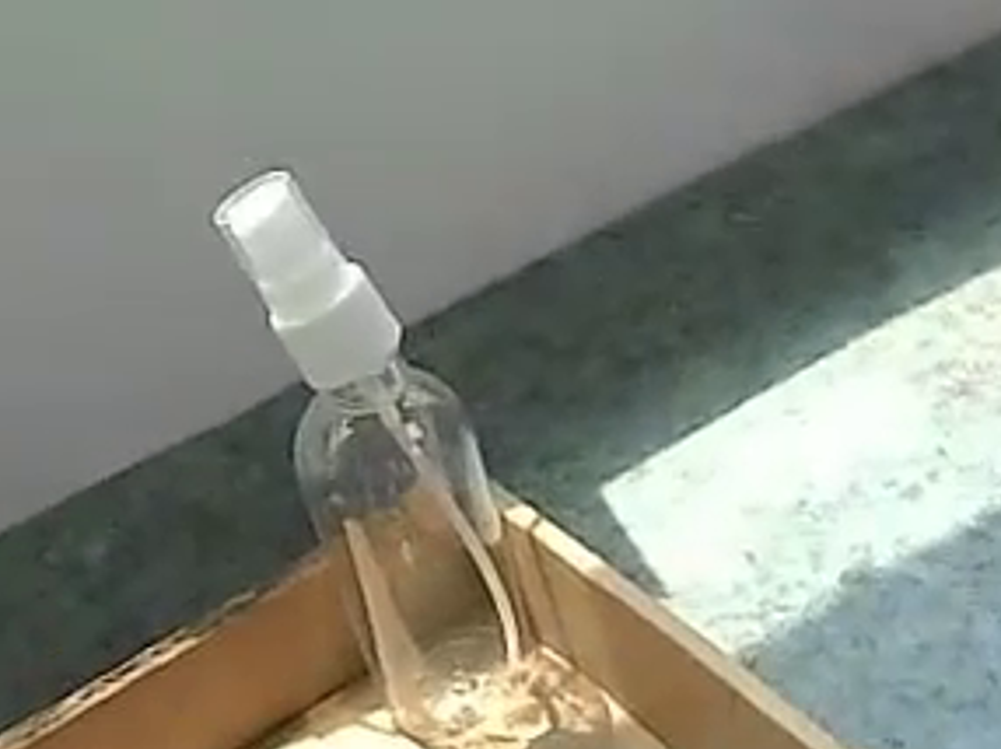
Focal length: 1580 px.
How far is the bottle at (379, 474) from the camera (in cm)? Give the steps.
Physical span ≈ 4.1 cm
Endpoints: (306, 504), (475, 436)
Apparent span = √((475 - 306)² + (504 - 436)²) = 182 px
Depth = focal length × physical span / apparent span = 1580 × 4.1 / 182 = 35.6 cm
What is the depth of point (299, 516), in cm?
47.0
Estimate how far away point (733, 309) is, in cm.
50.9
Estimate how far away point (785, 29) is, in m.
0.559
